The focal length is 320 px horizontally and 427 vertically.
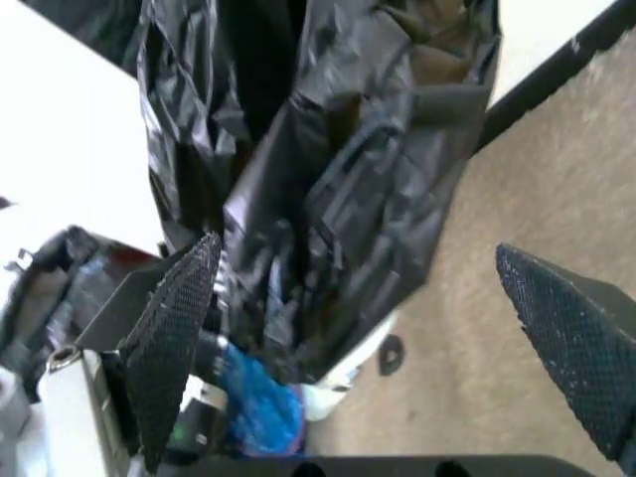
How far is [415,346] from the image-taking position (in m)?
0.600

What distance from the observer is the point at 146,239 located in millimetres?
713

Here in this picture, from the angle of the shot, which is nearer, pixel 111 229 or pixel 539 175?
pixel 539 175

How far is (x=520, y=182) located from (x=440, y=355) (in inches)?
9.93

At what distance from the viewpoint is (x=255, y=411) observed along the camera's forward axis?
666 mm

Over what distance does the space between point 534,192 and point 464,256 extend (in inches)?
5.11

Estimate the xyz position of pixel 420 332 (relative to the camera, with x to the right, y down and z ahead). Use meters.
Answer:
(0.200, 0.127, 0.598)

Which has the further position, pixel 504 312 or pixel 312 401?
pixel 312 401

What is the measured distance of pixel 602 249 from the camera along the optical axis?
421mm

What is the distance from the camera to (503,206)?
0.535 metres

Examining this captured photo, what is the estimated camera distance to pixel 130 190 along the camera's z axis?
0.604 meters

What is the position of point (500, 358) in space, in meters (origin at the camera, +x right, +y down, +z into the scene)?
(0.284, 0.133, 0.485)

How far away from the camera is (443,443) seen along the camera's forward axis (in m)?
0.520

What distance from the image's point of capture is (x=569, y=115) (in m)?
0.487

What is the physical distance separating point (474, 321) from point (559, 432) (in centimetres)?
15.5

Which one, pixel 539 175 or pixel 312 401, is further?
pixel 312 401

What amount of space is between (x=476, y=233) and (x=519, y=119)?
0.524 feet

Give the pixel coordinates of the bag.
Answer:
[328,190]
